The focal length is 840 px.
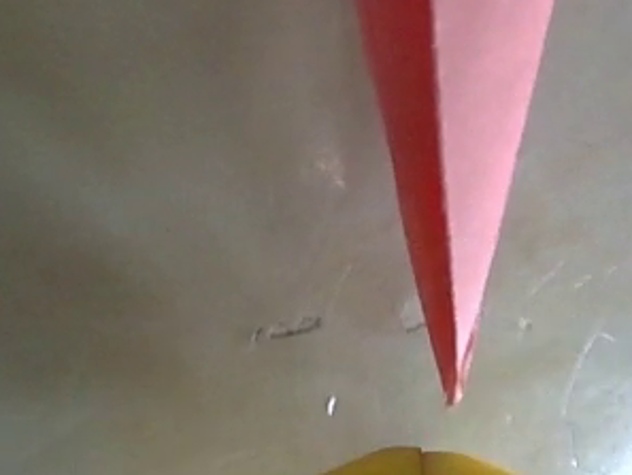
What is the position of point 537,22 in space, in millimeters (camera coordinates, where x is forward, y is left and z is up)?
(78, -21, 21)

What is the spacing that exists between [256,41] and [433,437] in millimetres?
54

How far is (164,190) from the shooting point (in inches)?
3.02

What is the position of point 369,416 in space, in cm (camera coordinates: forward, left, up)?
(9.7, -0.6, -2.0)

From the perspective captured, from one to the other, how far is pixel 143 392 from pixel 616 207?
0.188 feet

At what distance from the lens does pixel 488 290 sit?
9.5cm

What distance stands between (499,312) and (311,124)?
3.5cm

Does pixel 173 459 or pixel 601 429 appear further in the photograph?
pixel 601 429

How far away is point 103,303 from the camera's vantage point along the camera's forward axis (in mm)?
79

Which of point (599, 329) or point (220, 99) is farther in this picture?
point (599, 329)

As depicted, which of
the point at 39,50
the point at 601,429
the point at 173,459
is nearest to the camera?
the point at 39,50

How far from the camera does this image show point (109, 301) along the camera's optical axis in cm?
8.0

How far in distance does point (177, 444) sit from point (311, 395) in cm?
1.5

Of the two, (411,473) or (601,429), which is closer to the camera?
(411,473)

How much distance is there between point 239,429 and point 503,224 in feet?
0.12

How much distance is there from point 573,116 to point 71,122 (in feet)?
0.17

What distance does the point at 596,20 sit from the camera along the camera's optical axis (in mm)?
85

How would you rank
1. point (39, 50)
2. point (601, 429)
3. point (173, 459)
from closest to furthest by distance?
1. point (39, 50)
2. point (173, 459)
3. point (601, 429)

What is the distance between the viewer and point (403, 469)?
85 millimetres

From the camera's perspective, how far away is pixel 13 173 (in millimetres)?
72

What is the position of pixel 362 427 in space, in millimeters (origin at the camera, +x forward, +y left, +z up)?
(97, -6, -22)

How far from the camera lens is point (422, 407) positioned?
0.327ft

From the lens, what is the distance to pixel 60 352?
80mm
